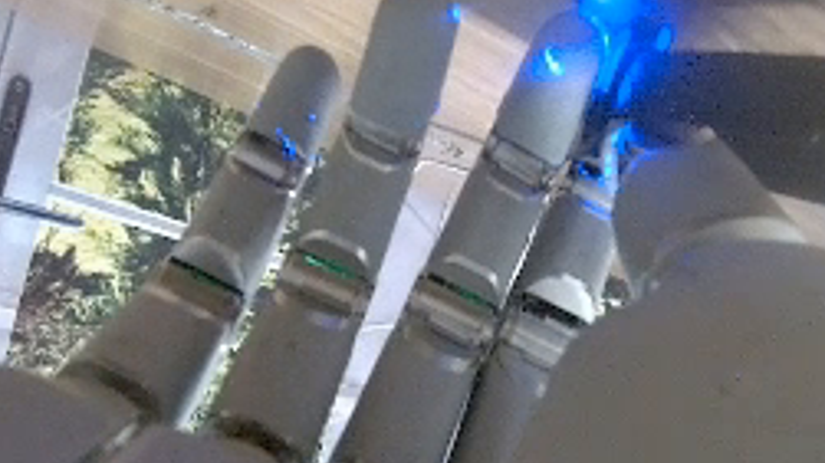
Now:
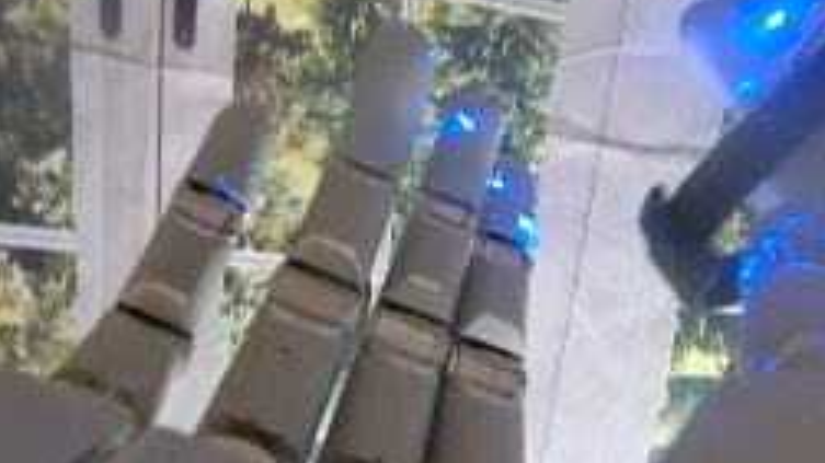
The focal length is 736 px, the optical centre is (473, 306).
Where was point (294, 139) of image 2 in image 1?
hidden
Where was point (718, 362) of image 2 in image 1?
out of view
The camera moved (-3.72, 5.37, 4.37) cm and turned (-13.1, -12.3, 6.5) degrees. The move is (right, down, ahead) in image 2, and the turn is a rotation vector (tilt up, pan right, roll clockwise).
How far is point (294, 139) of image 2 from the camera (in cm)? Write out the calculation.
Same point in image 1: hidden, so can't triangulate
Depth: about 51.6 cm
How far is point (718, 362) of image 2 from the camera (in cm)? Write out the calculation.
Same point in image 1: out of view, so can't triangulate
Depth: about 65.5 cm
